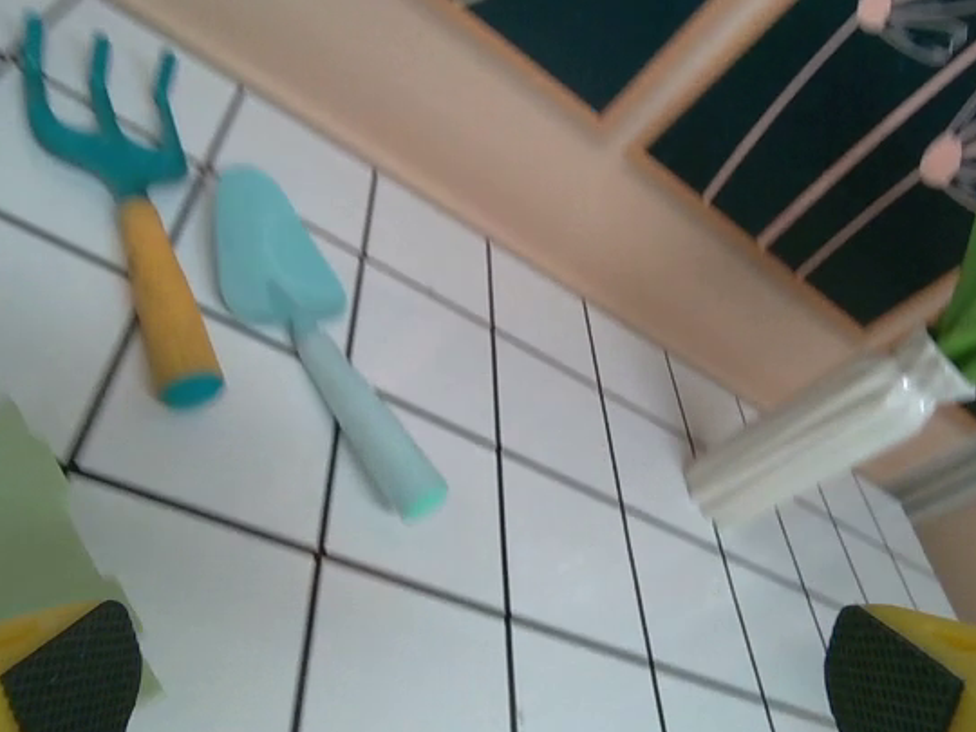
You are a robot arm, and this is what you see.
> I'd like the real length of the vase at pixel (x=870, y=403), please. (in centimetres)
18.1 cm
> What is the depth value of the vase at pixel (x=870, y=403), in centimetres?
43.1 cm
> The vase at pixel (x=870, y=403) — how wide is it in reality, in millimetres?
56 mm
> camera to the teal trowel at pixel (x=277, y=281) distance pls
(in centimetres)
35.3 cm
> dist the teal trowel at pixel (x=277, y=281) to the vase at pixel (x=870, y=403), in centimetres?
35.2 cm
